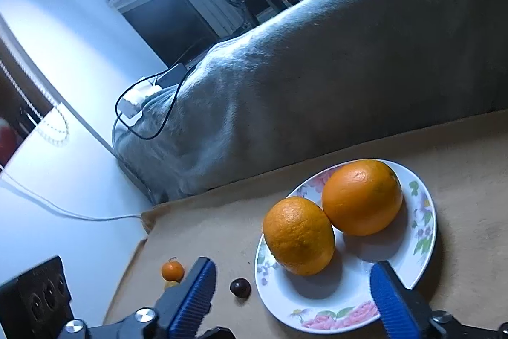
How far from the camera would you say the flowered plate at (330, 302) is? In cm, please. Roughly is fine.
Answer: 21 centimetres
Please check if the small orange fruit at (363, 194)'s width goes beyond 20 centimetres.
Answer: No
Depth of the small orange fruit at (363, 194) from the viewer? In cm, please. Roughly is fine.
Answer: 20 centimetres
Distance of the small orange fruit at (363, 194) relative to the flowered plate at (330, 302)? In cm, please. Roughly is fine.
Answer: 10 centimetres
